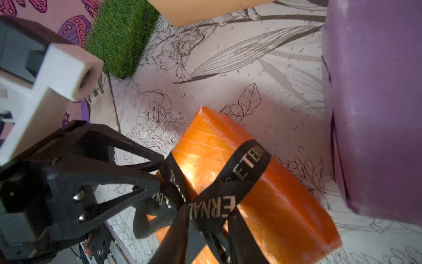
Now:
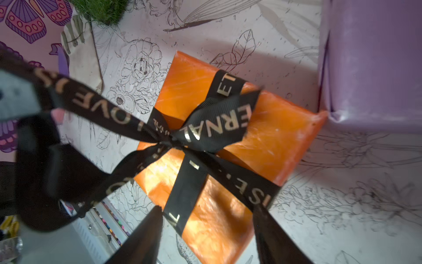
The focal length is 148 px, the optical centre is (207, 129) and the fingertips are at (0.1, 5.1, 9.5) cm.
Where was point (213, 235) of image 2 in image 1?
out of view
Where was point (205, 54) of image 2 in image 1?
[213, 106]
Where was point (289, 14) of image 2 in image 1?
[290, 70]
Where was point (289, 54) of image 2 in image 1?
[295, 107]
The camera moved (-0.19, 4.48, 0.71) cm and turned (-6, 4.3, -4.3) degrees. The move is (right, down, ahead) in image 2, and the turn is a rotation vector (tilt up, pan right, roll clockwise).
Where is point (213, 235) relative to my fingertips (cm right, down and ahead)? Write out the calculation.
In image 1: out of view, so can't triangulate
Depth ~ 11.5 cm
Right of the camera ~ 0.5 cm
Down from the camera ~ 7.7 cm
Offset = (right, down, depth) - fingertips = (0.5, 7.7, 11.5) - (0.1, 5.1, 9.5) = (0.4, 2.6, 2.0) cm
Between the fingers? no
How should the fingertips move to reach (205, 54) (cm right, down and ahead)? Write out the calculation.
In image 1: (213, 106)
Lens distortion: small, but non-square pixels can throw off triangulation
Depth ~ 21.9 cm
Right of the camera ~ -0.2 cm
Down from the camera ~ -10.2 cm
Offset = (right, down, depth) - fingertips = (-0.2, -10.2, 21.9) - (0.1, 5.1, 9.5) = (-0.3, -15.3, 12.4) cm
Between the fingers? no
